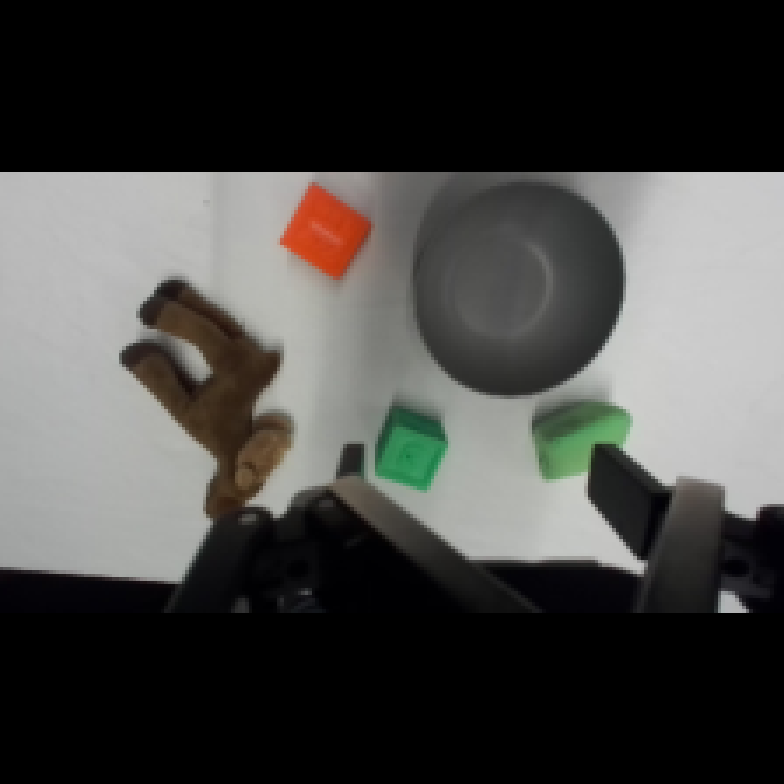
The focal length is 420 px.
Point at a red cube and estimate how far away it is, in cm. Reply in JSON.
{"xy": [327, 229], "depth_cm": 34.4}
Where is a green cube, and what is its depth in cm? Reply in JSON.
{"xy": [411, 446], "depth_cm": 40.5}
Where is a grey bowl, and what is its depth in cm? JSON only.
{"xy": [519, 281], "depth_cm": 40.4}
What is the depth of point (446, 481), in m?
0.475
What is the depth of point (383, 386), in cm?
43.9
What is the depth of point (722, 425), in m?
0.463
